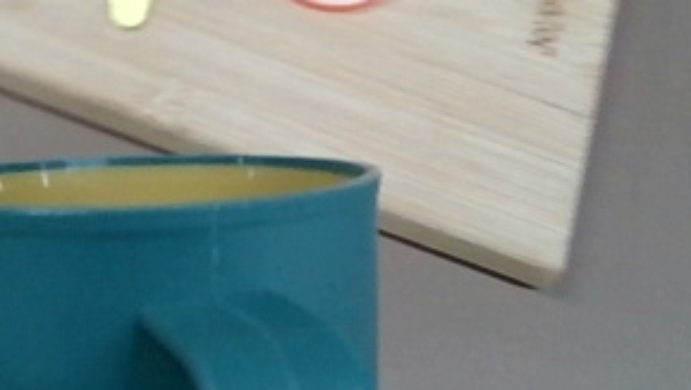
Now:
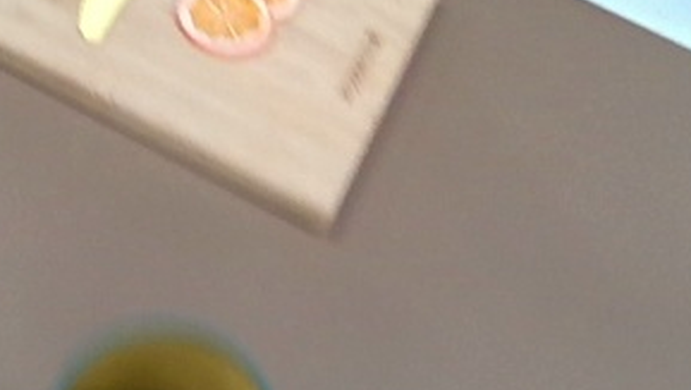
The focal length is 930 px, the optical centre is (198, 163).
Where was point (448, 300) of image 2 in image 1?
out of view
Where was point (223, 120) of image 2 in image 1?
[360, 128]
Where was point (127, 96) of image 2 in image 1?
[203, 116]
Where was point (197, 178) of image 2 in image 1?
hidden
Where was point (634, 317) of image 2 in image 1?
out of view
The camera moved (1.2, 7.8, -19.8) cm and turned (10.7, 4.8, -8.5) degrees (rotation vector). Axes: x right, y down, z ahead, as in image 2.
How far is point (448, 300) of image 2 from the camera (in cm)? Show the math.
Same point in image 1: out of view, so can't triangulate
Estimated depth: about 49.4 cm
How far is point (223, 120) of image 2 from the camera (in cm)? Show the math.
Same point in image 1: (360, 128)
Lens distortion: small
Without the rotation = (360, 128) rotated by (-10.7, -4.8, 8.5) degrees = (273, 320)
Parallax in y = 320 - 120 = 200 px
Pixels from centre = 320 - 163 = 157 px
Depth = (focal length * move down - pixels from centre * move ahead) / parallax = (930 * 7.8 - 157 * (-19.8)) / 200 = (7254 - (-3108.6)) / 200 = 10362.6 / 200 = 51.8 cm
